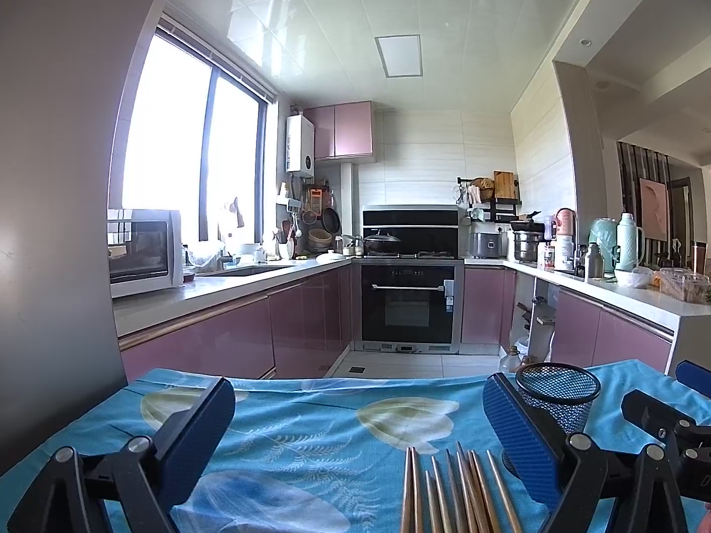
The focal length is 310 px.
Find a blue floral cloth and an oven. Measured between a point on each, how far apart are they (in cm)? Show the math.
Blue floral cloth: at (292, 514), depth ≈ 20.8 cm
Oven: at (409, 305), depth ≈ 249.9 cm
Offset across the image ≈ 47.7 cm
Depth offset = 249.9 − 20.8 = 229.1 cm
Straight-line distance = √(offset across the image² + depth offset²) = √(47.7² + 229.1²) = 234.0 cm
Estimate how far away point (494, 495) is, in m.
0.218
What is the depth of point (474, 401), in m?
0.391
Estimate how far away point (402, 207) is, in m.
2.810
